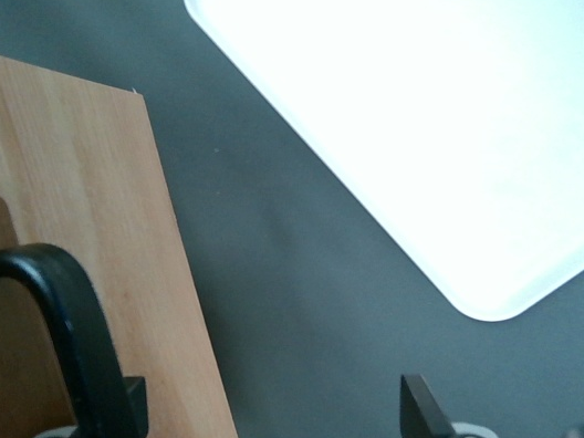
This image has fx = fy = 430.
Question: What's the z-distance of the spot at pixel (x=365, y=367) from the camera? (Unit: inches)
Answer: Measured from the camera, the spot at pixel (x=365, y=367) is 14.5in away.

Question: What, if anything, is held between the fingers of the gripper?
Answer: Nothing

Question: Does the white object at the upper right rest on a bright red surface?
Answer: No, the surface beneath the white object is dark grey.

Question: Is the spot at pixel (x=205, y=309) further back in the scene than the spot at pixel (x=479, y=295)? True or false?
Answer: true

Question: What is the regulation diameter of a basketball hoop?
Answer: A regulation basketball hoop has an inside diameter of about 18 inches, or roughly 46 centimetres.

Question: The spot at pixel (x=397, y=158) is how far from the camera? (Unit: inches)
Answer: Along the camera's viewing axis, the spot at pixel (x=397, y=158) is 13.1in out.

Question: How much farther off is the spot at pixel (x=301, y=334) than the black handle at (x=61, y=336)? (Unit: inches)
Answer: The range offset of the spot at pixel (x=301, y=334) beyond the black handle at (x=61, y=336) is 11.1in.

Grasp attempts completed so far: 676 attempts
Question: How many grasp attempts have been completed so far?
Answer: 676 attempts

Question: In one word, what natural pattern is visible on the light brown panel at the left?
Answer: Woodgrain

